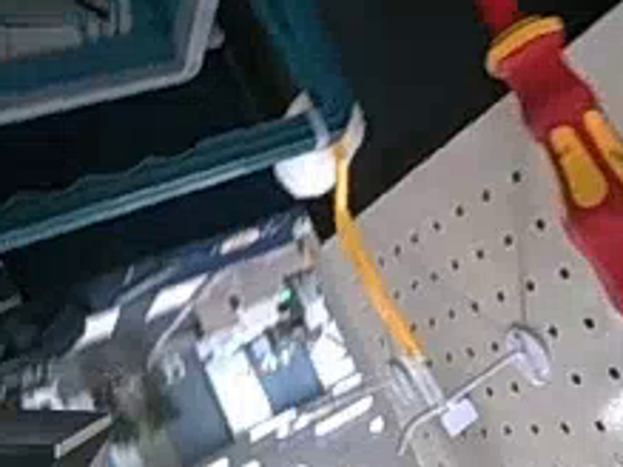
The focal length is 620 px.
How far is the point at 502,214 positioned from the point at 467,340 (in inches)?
4.26

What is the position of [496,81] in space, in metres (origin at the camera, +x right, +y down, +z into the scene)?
(0.103, -0.085, 0.333)

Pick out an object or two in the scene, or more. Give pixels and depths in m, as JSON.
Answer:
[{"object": "handle", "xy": [601, 186], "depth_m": 0.168}]

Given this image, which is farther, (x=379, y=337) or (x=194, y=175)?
(x=379, y=337)

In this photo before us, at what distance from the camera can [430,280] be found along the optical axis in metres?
0.42

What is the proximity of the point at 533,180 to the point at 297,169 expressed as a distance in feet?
0.45

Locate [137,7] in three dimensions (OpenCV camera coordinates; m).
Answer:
(-0.103, -0.138, 0.389)

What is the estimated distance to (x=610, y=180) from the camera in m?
0.17

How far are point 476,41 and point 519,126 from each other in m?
0.06

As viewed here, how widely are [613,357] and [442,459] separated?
234 millimetres

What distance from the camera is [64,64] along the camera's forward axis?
37.8 cm

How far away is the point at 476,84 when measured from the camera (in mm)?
347

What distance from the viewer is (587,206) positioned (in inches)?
6.70

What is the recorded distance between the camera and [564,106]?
17.4 centimetres

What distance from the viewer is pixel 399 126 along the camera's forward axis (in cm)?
42.9

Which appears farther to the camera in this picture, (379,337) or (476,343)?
(379,337)

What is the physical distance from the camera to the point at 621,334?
0.952 ft
